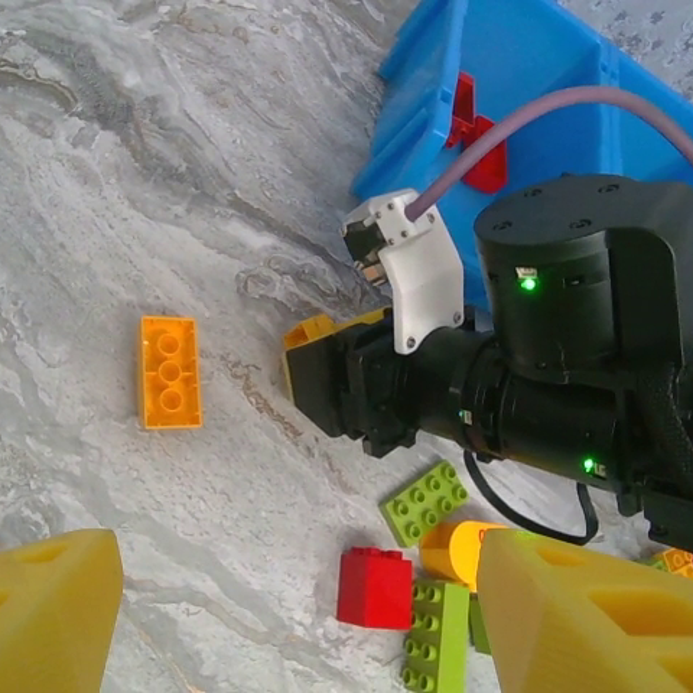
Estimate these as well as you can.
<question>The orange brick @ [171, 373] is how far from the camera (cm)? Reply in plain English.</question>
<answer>The orange brick @ [171, 373] has a depth from the camera of 31.8 cm.</answer>
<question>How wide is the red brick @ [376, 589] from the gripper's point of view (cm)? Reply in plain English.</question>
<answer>The red brick @ [376, 589] measures 4.2 cm across.</answer>
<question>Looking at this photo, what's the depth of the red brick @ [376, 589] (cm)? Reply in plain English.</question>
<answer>The red brick @ [376, 589] appears at a camera distance of 32.1 cm.</answer>
